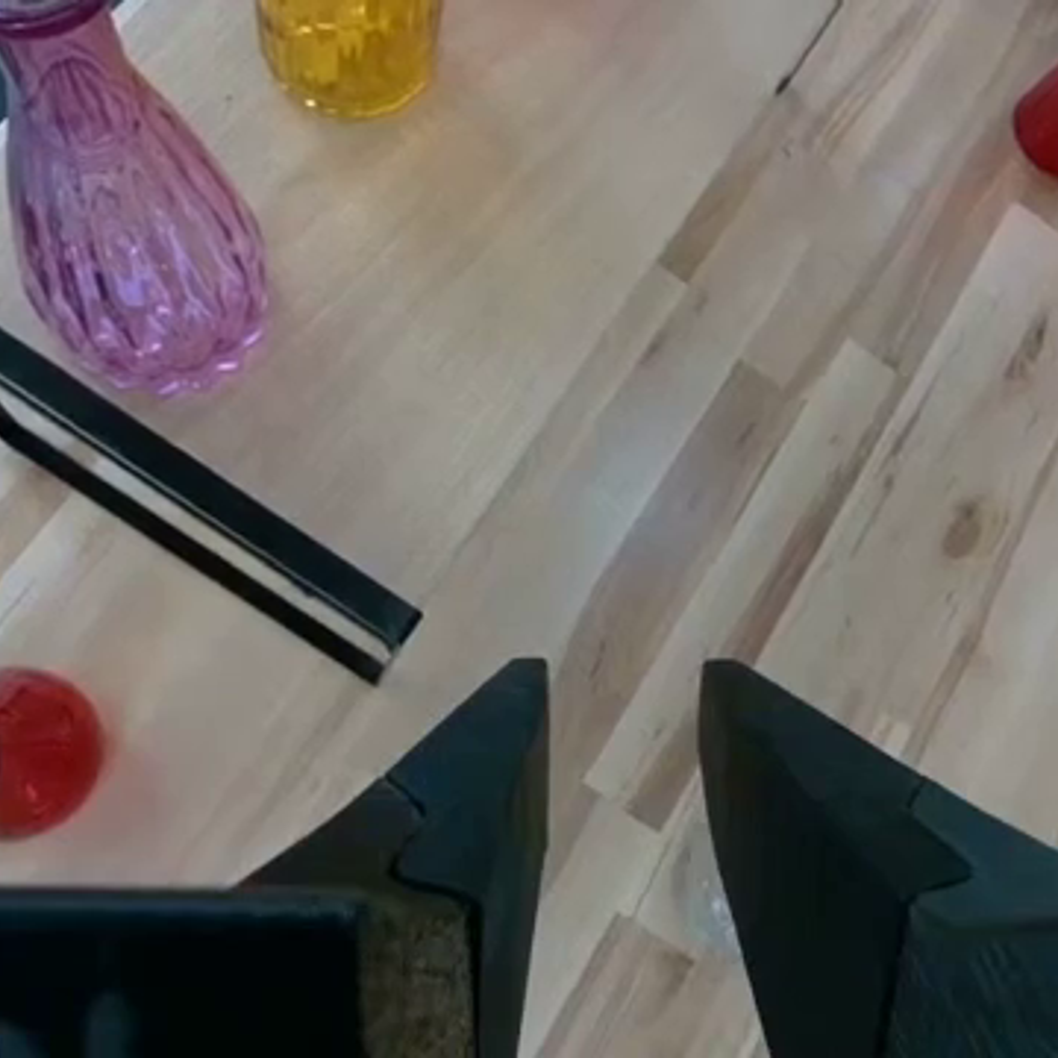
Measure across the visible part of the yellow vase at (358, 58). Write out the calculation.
Actual size ≈ 5.4 cm
Endpoints: (268, 58), (433, 58)
Size in the image = 433 − 268 = 165 px
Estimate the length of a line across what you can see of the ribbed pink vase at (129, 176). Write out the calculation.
Actual size ≈ 5.0 cm
Endpoints: (12, 212), (206, 154)
Size in the image = √((206 − 12)² + (212 − 154)²) = 202 px
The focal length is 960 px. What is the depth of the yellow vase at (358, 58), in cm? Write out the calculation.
Distance from the camera = focal length × actual size ÷ size in the image = 960 × 5.4 ÷ 165 = 31.4 cm
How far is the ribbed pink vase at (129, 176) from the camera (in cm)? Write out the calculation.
Distance from the camera = focal length × actual size ÷ size in the image = 960 × 5.0 ÷ 202 = 23.8 cm
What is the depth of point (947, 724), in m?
0.486
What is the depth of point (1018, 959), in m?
0.048
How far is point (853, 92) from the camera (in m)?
0.558
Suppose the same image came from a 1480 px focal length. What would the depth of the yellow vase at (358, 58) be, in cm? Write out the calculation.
Distance from the camera = focal length × actual size ÷ size in the image = 1480 × 5.4 ÷ 165 = 48.4 cm
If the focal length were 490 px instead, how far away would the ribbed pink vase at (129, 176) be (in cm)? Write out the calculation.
Distance from the camera = focal length × actual size ÷ size in the image = 490 × 5.0 ÷ 202 = 12.1 cm
